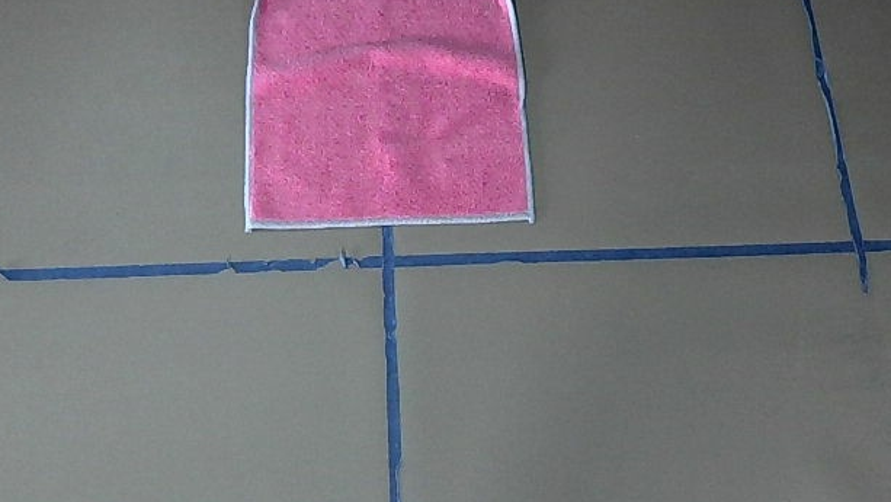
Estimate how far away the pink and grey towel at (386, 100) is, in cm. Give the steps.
True span ≈ 24.5 cm
Edges: (248, 105), (525, 95)
Apparent span = √((525 - 248)² + (105 - 95)²) = 277 px
Focal length ≈ 1000 px
Distance from the camera = focal length × true span / apparent span = 1000 × 24.5 / 277 = 88.4 cm
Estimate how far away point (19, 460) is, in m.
0.757
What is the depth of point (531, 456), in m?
0.777
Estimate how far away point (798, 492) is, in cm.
77.4
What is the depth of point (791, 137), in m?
0.897
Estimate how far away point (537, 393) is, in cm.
79.6
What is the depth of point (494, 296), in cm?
82.4
